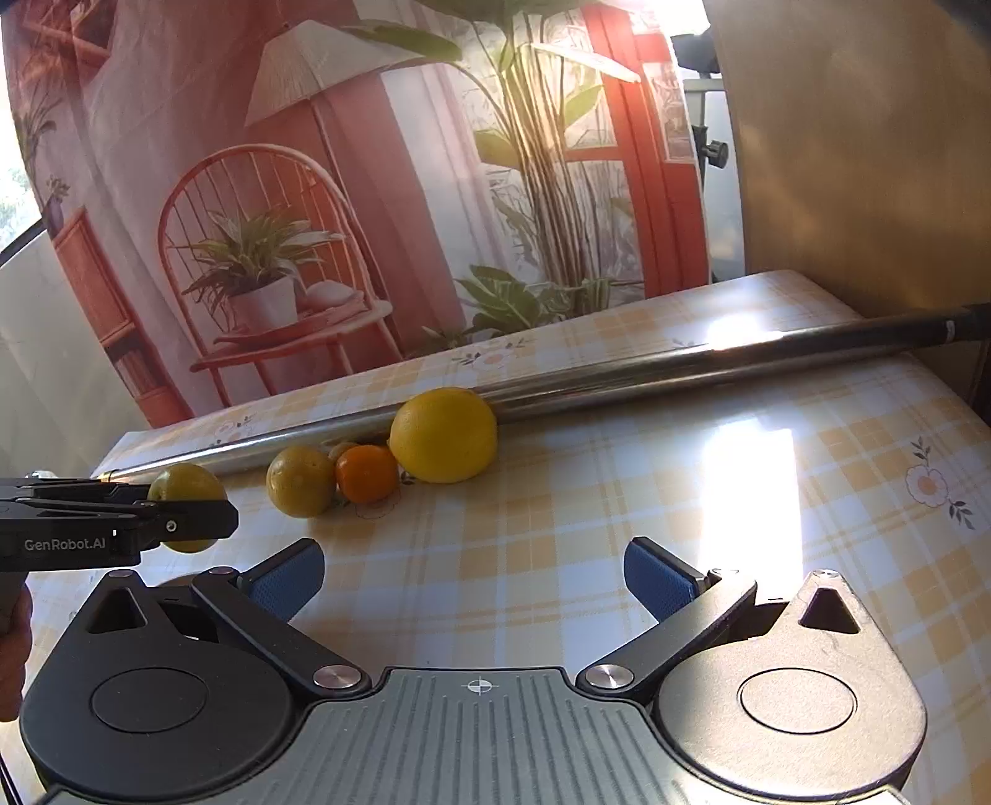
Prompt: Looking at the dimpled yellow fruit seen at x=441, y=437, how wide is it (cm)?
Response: Roughly 6.1 cm.

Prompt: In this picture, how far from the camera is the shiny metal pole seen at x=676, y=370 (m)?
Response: Estimated at 0.267 m.

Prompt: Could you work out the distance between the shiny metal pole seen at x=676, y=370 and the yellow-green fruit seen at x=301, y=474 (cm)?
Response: Roughly 23.9 cm in a straight line.

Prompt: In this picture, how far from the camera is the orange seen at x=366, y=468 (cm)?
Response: 27.3 cm.

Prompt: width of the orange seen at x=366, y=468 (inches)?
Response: Around 1.5 in across.

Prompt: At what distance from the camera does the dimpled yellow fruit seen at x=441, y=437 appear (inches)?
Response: It's roughly 9.8 in from the lens.

